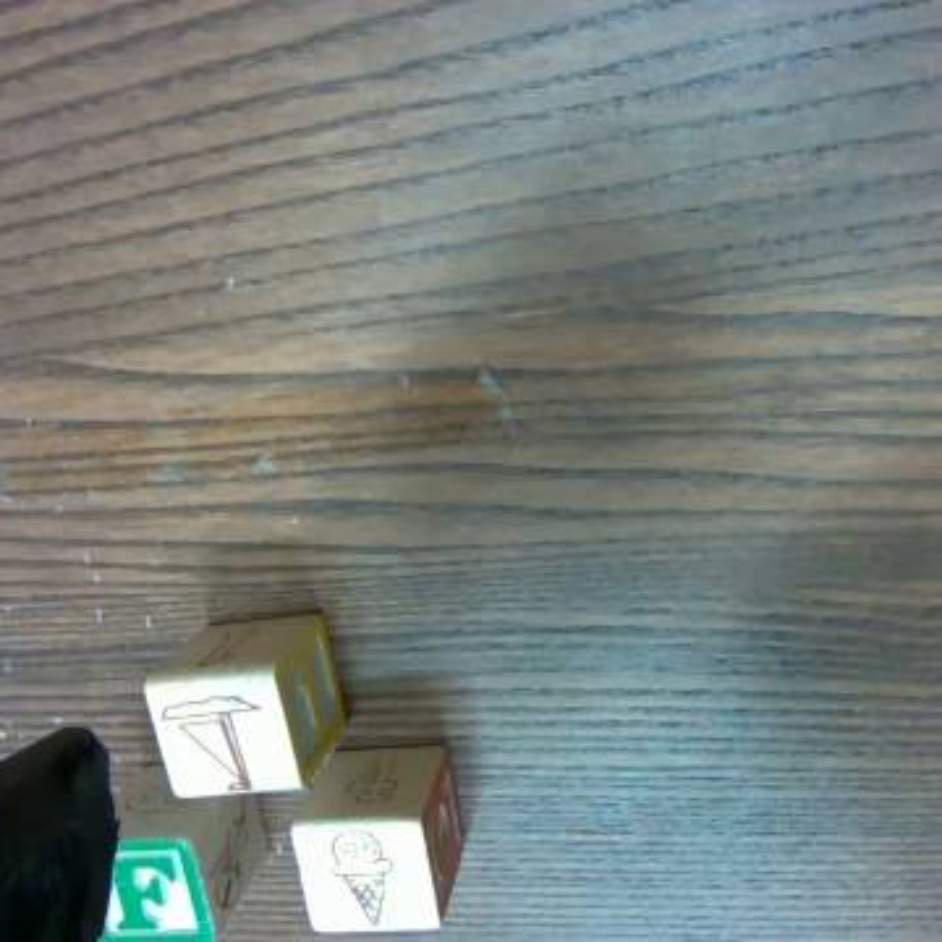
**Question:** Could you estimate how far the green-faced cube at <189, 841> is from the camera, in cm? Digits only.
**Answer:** 19.0

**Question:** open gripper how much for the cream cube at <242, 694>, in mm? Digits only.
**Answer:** 41

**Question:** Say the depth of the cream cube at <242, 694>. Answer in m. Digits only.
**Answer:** 0.179

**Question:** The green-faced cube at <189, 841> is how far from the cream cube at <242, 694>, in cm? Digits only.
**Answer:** 4.1

